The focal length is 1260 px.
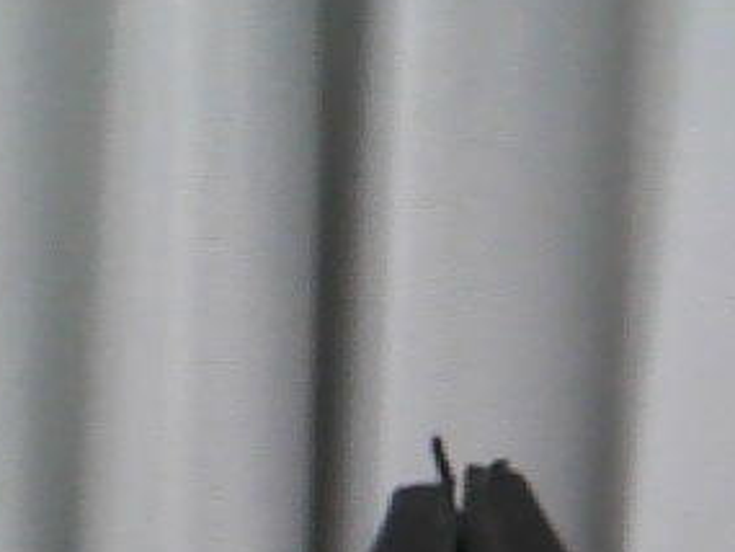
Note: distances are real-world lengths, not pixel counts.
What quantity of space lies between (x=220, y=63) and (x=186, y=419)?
169 mm

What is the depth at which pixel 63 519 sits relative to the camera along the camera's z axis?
0.706 meters

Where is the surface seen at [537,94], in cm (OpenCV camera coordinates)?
(7.3, -7.9, 53.8)

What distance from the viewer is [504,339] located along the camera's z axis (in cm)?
55.4

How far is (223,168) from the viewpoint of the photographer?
589 mm

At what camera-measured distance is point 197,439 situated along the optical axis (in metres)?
0.612

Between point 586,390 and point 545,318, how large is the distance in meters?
0.037

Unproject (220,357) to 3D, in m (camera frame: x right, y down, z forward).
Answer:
(-0.068, 0.038, 0.601)

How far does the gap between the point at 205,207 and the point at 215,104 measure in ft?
0.157

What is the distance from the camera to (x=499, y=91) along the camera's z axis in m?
0.540

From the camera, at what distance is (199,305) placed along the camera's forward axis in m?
0.599

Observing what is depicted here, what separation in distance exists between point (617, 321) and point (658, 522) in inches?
3.46

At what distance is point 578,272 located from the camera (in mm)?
547

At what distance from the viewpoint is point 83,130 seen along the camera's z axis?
0.682 metres

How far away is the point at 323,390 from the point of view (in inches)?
24.52

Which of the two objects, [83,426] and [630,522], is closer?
[630,522]

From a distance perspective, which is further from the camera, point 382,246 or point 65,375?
point 65,375

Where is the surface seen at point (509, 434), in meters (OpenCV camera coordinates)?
(0.063, 0.070, 0.559)

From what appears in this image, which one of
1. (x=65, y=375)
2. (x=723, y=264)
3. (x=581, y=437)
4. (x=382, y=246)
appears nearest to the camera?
(x=723, y=264)

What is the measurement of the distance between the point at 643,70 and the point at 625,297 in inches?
3.88

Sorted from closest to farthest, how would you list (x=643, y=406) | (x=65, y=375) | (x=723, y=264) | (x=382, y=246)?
(x=723, y=264) < (x=643, y=406) < (x=382, y=246) < (x=65, y=375)

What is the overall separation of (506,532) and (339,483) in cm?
53.0

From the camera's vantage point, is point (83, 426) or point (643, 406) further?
point (83, 426)
